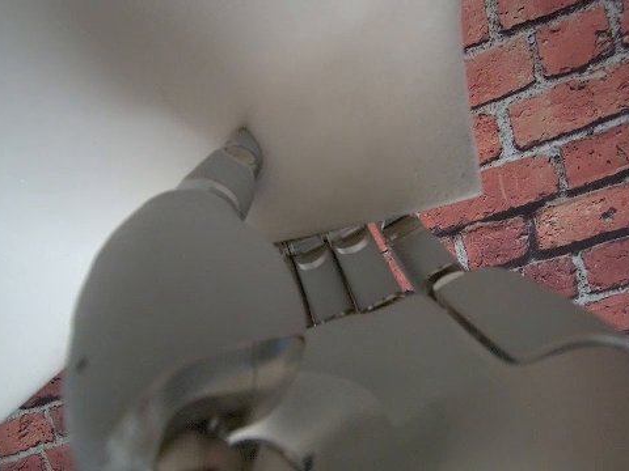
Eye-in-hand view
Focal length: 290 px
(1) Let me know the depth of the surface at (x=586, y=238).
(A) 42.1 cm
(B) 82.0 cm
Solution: A
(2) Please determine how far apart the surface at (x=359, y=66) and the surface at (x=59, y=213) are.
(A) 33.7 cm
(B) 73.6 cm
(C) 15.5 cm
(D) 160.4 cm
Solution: C
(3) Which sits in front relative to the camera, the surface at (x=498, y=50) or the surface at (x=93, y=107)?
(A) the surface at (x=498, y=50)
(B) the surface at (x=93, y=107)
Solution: B
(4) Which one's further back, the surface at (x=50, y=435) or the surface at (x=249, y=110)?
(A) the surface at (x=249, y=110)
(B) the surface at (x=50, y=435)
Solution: B
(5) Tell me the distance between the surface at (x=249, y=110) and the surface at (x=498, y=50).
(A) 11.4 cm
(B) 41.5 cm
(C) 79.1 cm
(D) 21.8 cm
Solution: B
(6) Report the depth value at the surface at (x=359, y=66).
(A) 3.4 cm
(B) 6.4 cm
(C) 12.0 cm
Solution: C
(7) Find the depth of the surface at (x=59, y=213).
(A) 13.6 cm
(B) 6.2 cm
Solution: A
